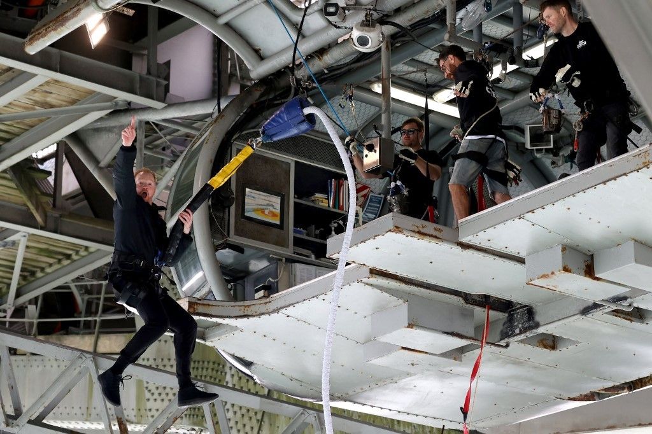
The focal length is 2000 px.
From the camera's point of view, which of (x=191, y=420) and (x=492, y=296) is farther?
(x=191, y=420)

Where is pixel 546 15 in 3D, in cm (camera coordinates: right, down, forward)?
(161, -147, 1461)

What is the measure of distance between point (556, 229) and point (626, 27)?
5059 mm

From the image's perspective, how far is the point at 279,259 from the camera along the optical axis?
21.7 meters

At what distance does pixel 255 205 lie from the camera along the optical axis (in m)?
21.7

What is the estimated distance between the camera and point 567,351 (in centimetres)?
1808

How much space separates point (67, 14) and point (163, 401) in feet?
49.1

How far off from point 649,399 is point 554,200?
6433mm

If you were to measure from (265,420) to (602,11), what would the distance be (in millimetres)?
22206

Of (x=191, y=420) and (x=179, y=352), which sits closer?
(x=179, y=352)

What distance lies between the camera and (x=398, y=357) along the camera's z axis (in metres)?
17.5

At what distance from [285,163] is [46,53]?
2951 mm

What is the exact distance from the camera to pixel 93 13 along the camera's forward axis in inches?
714

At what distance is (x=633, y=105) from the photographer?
15.1 meters

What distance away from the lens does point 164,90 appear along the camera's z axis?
24375 millimetres

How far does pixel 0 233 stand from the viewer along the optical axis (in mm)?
30578

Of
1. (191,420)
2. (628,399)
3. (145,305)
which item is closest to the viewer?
(145,305)

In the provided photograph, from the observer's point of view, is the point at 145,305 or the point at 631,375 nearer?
the point at 145,305

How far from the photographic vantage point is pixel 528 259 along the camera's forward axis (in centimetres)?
1392

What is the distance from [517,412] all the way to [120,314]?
1442 cm

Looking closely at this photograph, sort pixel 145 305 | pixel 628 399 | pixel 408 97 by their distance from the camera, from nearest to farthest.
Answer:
pixel 145 305 < pixel 628 399 < pixel 408 97

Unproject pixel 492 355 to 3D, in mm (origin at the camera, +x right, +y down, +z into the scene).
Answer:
(1521, 1265, 18266)

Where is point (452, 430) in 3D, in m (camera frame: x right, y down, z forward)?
(1.80, 3.03, 28.41)
